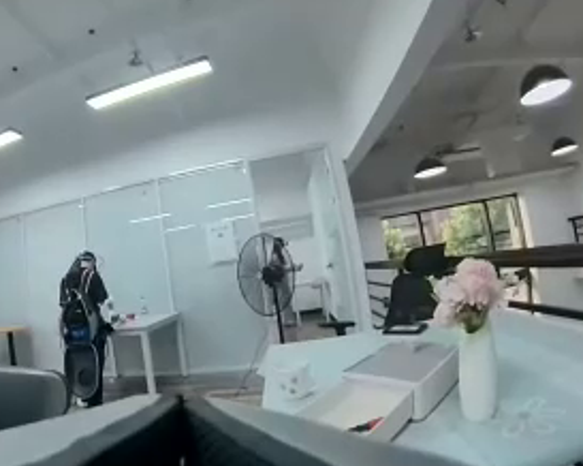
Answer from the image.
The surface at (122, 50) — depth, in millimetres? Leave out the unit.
2874
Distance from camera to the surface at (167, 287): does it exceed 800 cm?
no
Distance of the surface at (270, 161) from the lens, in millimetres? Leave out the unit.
3847
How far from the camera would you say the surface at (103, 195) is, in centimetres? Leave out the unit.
356.6
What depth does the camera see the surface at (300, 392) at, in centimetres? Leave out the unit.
82.2
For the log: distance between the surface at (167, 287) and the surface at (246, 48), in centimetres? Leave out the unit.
298.0
